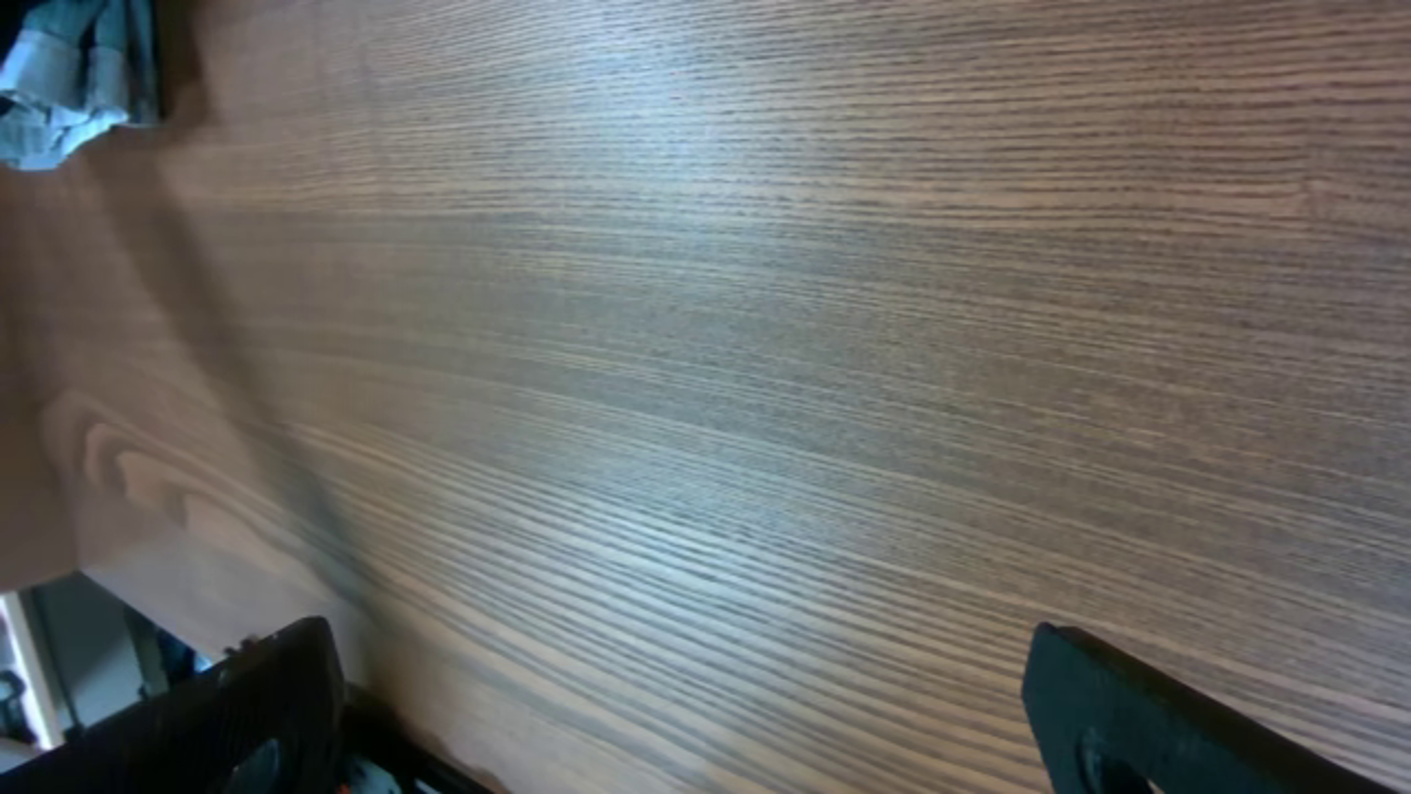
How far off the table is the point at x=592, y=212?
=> Its height is 0 centimeters.
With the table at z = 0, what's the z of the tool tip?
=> The tips are 16 centimeters up.
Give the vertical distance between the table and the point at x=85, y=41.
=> Its height is 4 centimeters.
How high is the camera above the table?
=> The camera is at 23 centimeters.
